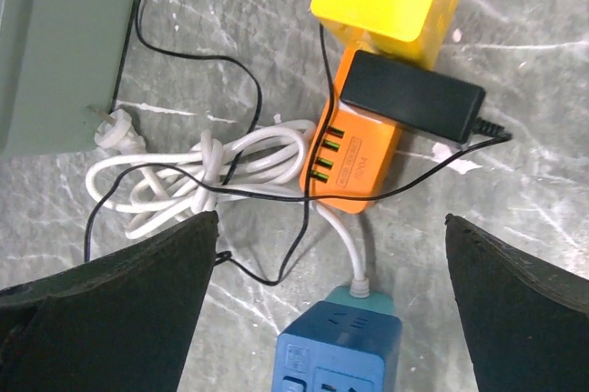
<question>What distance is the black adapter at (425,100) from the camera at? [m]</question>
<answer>0.198 m</answer>
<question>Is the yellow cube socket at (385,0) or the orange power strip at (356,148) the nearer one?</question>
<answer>the yellow cube socket</answer>
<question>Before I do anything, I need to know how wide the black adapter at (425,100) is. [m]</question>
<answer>0.030 m</answer>
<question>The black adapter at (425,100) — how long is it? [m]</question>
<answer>0.070 m</answer>
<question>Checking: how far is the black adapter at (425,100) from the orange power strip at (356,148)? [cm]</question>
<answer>6.8 cm</answer>
